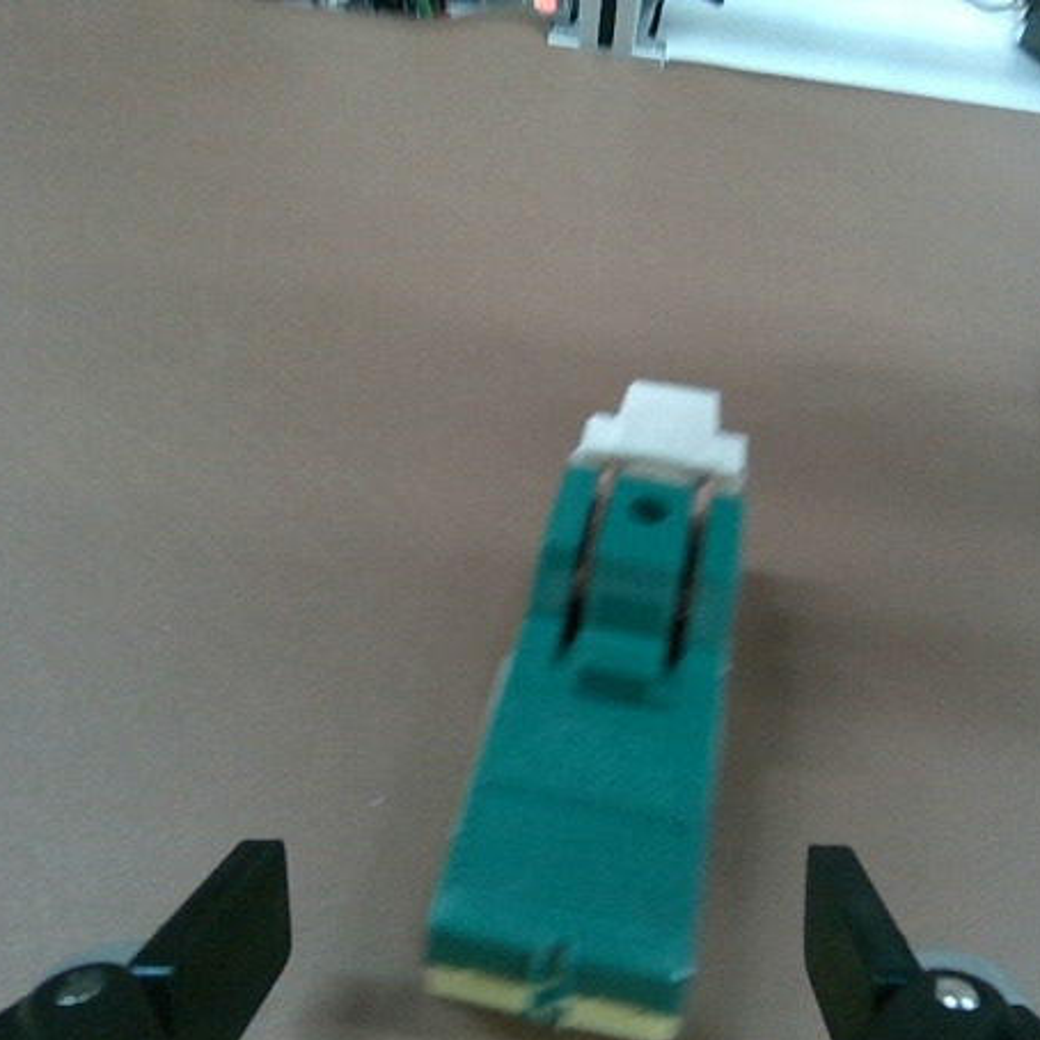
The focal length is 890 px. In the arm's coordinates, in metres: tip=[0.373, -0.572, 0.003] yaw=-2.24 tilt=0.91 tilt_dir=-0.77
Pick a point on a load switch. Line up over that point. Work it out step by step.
Load switch: pixel (608, 713)
Going straight down, the gripper lands at: (547, 895)
Gap right in the image ≈ 0.010 m
Gap up in the image ≈ 0.029 m
Image right, in the arm's axes = (cos(yaw), sin(yaw)) = (cos(-2.24), sin(-2.24)) = (-0.620, -0.784)
Image up, in the arm's axes = (-sin(yaw), cos(yaw)) = (0.784, -0.620)
Move = gap right × image right + gap up × image up = 0.010 × (-0.620, -0.784) + 0.029 × (0.784, -0.620) = (0.017, -0.026) m
New position = tip + move = (0.373, -0.572) + (0.017, -0.026) = (0.390, -0.598) m
Distance to move = √(0.017² + (-0.026)²) = 0.031 m
Lined up before moving (within 0.02 m)? 0.031 ≥ 0.02, so no
